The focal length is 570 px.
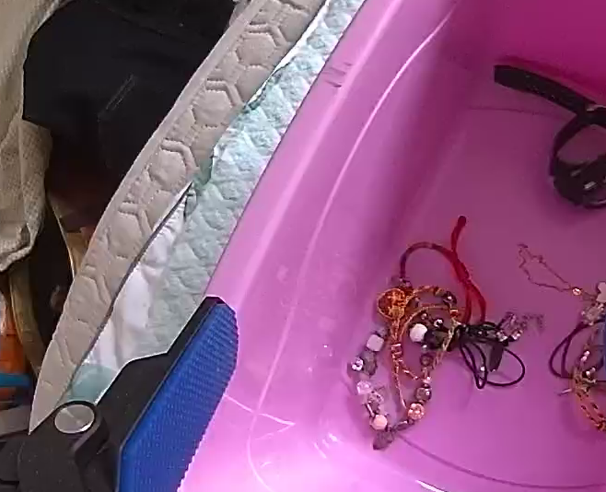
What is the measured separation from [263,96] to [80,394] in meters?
0.269

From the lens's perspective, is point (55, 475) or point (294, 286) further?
point (294, 286)

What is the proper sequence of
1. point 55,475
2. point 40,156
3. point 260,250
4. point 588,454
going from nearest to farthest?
1. point 55,475
2. point 260,250
3. point 588,454
4. point 40,156

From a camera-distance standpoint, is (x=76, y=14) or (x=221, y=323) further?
(x=76, y=14)

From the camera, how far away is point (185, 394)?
98mm

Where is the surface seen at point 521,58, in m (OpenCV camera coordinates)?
(0.157, -0.135, 0.370)

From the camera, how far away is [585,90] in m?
0.363

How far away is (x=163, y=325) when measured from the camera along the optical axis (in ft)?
1.277

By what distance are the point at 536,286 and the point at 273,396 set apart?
19.3cm

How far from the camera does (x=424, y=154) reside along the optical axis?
35.1 cm

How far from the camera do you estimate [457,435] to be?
34.4cm

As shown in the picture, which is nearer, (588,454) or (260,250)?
(260,250)

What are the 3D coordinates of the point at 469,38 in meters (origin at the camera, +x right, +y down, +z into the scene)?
(0.101, -0.129, 0.323)

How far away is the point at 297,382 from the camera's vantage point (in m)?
0.294

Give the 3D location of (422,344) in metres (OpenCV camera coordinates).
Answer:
(0.075, 0.064, 0.356)

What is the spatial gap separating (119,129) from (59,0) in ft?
0.791

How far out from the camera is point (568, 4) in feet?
0.976

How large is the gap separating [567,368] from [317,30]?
31.7 cm

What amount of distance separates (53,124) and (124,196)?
220 millimetres

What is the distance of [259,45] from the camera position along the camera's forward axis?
0.455 metres

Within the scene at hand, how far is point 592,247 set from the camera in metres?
0.346

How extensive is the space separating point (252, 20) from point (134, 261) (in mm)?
227

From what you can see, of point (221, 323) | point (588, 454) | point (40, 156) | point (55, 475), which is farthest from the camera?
point (40, 156)
